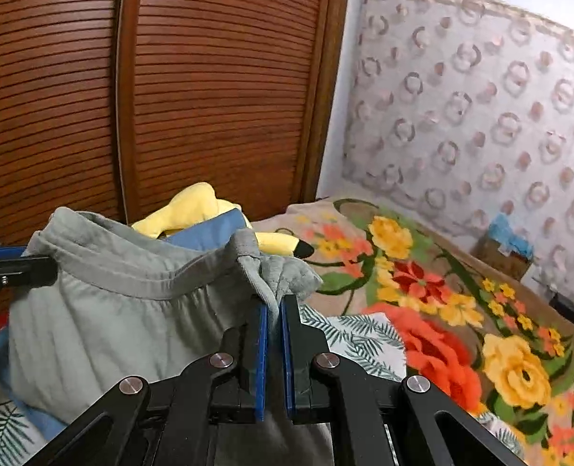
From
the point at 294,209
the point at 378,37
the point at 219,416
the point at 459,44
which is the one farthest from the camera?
the point at 378,37

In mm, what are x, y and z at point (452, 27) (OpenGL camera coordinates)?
(971, 1168, -1200)

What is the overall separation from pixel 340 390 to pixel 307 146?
3.753ft

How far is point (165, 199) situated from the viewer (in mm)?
771

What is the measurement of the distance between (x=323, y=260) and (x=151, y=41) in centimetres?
71.1

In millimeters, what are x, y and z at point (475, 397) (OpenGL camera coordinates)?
(424, -362, -486)

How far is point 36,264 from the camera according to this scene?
0.139 metres

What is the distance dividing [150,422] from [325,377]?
0.048 metres

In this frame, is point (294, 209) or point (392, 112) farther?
point (392, 112)

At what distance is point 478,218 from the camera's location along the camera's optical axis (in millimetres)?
1486

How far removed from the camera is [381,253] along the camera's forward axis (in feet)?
2.960

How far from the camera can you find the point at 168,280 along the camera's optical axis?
0.485ft

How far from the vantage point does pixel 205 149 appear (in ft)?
2.616

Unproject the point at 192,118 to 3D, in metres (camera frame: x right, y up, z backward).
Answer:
(-0.246, 0.302, -0.717)

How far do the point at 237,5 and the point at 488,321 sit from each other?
44.78 inches

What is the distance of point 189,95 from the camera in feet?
2.207

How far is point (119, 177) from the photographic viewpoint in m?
0.667

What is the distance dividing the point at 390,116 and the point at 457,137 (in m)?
0.449

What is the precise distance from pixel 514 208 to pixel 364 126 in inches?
42.97

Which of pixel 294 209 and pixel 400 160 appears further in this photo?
pixel 400 160

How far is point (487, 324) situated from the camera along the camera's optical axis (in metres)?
0.697

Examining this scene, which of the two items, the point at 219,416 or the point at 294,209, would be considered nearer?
the point at 219,416

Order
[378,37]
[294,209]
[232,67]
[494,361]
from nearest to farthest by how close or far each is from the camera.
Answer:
[494,361]
[232,67]
[294,209]
[378,37]
